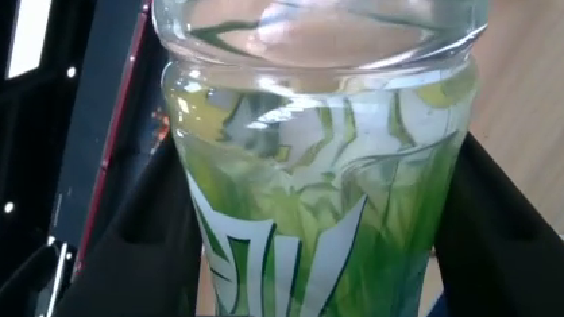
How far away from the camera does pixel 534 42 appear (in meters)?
0.32

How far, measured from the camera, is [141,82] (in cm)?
193.8

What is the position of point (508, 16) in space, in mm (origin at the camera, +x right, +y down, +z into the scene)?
(198, -124, 375)

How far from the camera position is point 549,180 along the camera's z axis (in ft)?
0.86

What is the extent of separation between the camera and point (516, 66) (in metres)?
0.34

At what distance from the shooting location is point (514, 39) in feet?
1.15

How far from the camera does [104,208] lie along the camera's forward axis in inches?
82.72

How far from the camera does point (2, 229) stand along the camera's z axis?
3256mm

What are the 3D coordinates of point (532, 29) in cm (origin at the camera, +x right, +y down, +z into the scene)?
(19.3, -10.0, 33.1)

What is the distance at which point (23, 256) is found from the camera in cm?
362.7

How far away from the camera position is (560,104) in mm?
274

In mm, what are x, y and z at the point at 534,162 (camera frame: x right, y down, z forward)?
(161, 2, 280)
